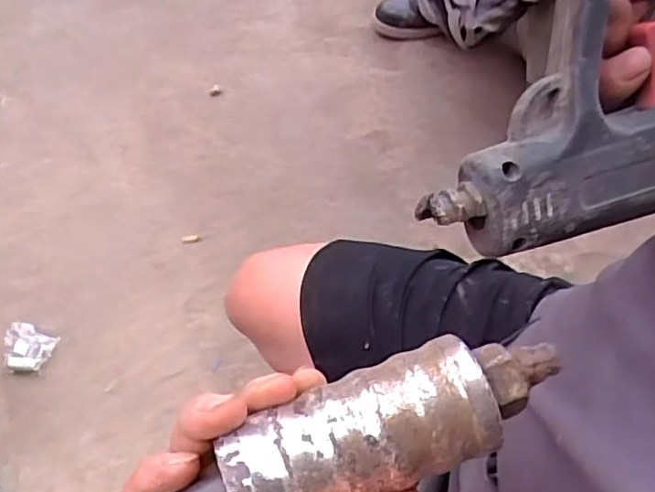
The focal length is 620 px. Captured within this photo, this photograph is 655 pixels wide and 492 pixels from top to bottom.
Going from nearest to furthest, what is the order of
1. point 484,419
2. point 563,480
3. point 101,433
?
point 484,419 → point 563,480 → point 101,433

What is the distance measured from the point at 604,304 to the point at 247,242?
0.763 metres

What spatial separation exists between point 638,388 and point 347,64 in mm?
1042

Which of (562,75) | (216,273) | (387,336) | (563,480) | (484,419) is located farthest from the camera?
(216,273)

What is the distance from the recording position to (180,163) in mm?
1149

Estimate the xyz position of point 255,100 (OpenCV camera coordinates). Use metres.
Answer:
(-0.138, -0.275, 1.211)

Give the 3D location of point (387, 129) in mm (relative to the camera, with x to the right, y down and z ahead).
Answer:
(110, -210, 1155)

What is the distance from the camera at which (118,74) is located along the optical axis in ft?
4.109

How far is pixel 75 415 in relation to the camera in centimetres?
90.2

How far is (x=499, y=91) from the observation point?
3.911 ft

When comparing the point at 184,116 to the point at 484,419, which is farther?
the point at 184,116

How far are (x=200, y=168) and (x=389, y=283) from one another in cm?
60.5

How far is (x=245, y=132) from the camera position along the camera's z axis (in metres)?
1.177

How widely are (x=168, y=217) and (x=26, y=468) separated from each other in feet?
1.482

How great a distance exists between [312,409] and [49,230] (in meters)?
0.987

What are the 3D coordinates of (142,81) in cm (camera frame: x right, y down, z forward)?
(-36.4, -31.9, 124.7)

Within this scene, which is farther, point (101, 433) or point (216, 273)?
point (216, 273)

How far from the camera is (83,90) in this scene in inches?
48.37

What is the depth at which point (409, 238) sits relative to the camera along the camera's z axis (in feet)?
3.464

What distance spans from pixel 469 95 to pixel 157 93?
1.975ft

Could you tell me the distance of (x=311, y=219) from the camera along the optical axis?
1.082 m

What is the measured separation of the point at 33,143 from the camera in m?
1.185

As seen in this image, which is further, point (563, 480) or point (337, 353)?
point (337, 353)
